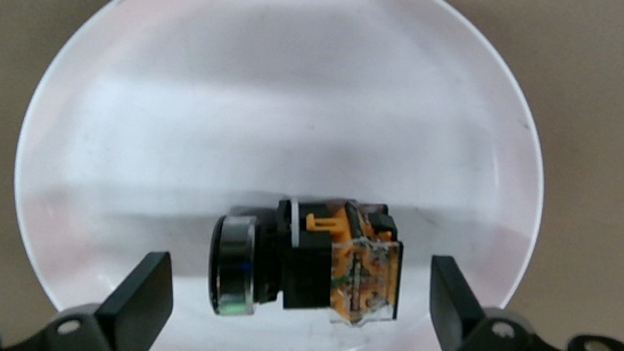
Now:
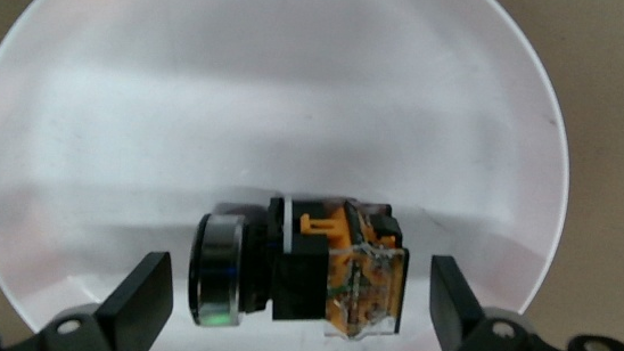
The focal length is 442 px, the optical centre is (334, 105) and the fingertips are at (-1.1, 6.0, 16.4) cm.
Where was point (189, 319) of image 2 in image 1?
[208, 309]
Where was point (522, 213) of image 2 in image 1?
[504, 209]
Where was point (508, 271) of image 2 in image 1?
[494, 262]
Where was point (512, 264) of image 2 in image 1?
[498, 256]
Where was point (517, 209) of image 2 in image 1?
[500, 205]
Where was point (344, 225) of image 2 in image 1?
[345, 222]
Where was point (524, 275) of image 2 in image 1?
[508, 265]
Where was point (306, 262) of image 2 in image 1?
[312, 256]
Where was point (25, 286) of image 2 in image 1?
[59, 279]
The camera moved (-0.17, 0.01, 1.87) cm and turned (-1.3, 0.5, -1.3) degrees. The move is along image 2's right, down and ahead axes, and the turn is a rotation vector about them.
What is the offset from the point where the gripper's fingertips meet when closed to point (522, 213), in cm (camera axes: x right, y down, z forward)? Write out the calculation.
In image 1: (504, 209)
Lens distortion: small
Without the rotation = (504, 209) rotated by (1.3, -0.5, 1.3) degrees = (496, 202)
Shift in x = 496 - 522 = -26 px
Pixels from centre = 496 - 334 = 162 px
Depth = (focal length × move right - pixels from centre × move ahead) / shift = (442 × (-0.17) - 162 × 1.87) / (-26) = (-75.14 - 302.94) / (-26) = -378.08 / (-26) = 14.5 cm
Right of the camera = (x - centre x) × depth / focal length = (522 - 334) × 14.5 / 442 = 6.2 cm
Down from the camera = (y - centre y) × depth / focal length = (213 - 105) × 14.5 / 442 = 3.5 cm
From the fingertips = (right, down, depth) - fingertips = (6.2, 3.5, 14.5) - (-1.1, 6.0, 16.4) = (7.3, -2.5, -1.9) cm
Is that point where the fingertips would close? no
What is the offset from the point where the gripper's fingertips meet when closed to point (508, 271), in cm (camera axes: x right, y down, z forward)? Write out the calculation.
In image 1: (494, 262)
Lens distortion: small
Without the rotation = (494, 262) rotated by (1.3, -0.5, 1.3) degrees = (485, 254)
Shift in x = 485 - 508 = -23 px
Pixels from centre = 485 - 334 = 151 px
Depth = (focal length × move right - pixels from centre × move ahead) / shift = (442 × (-0.17) - 151 × 1.87) / (-23) = (-75.14 - 282.37) / (-23) = -357.51 / (-23) = 15.5 cm
Right of the camera = (x - centre x) × depth / focal length = (508 - 334) × 15.5 / 442 = 6.1 cm
Down from the camera = (y - centre y) × depth / focal length = (271 - 105) × 15.5 / 442 = 5.8 cm
From the fingertips = (right, down, depth) - fingertips = (6.1, 5.8, 15.5) - (-1.1, 6.0, 16.4) = (7.2, -0.2, -0.9) cm
Is that point where the fingertips would close? no
